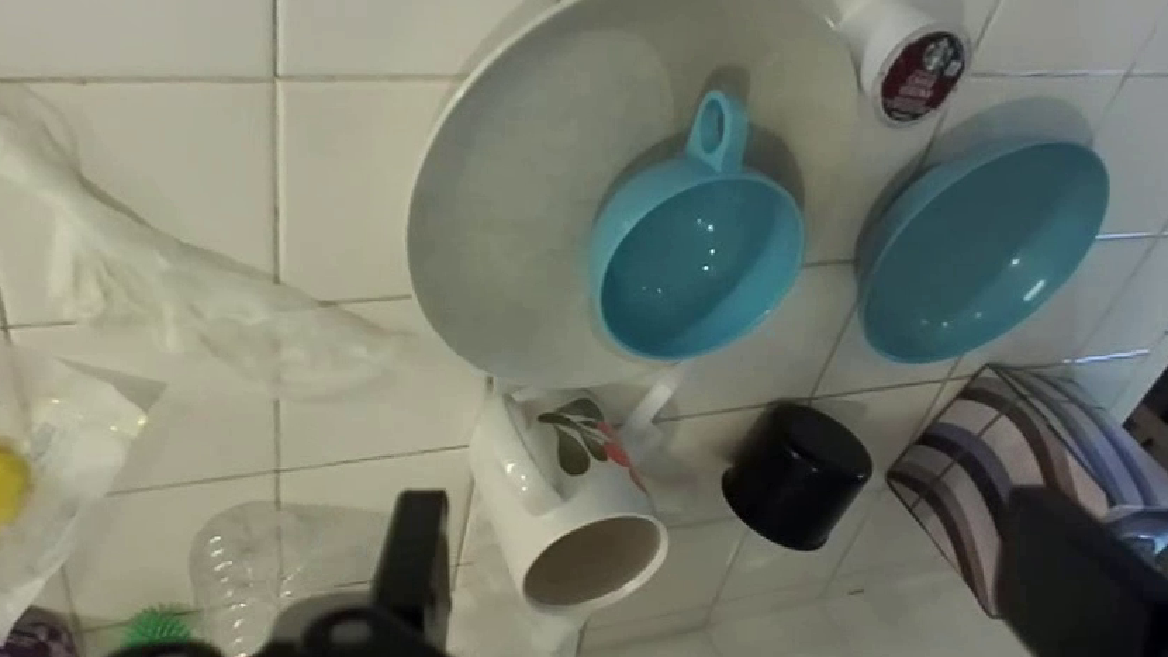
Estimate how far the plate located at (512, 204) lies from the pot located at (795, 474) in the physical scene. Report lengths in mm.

250 millimetres

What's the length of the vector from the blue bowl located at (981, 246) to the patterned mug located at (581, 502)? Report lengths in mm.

276 millimetres

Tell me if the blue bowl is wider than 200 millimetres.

no

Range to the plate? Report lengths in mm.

473 millimetres

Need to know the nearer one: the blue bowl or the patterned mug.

the patterned mug

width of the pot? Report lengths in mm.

76 millimetres

